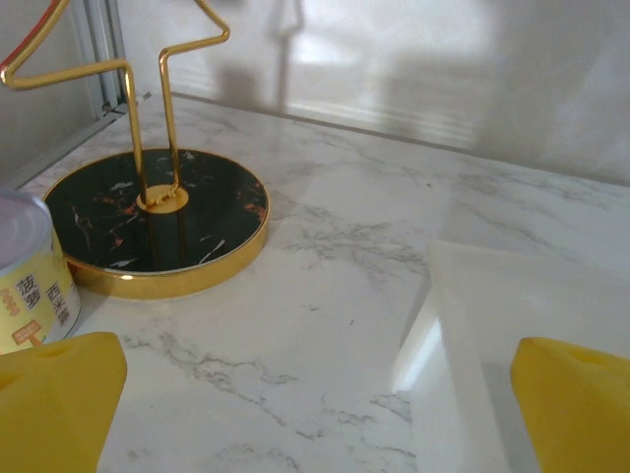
(1) What direction, left or right, puts the gripper in line with the small can?
(A) right
(B) left
Solution: B
(2) How far are the tips of the gripper jaws from the black-and-gold round disc?
(A) 11 inches
(B) 7 inches
(C) 3 inches
(D) 5 inches
Solution: B
(3) how far ahead of the gripper tips is the small can along its axis
(A) 2 inches
(B) 4 inches
(C) 7 inches
(D) 3 inches
Solution: D
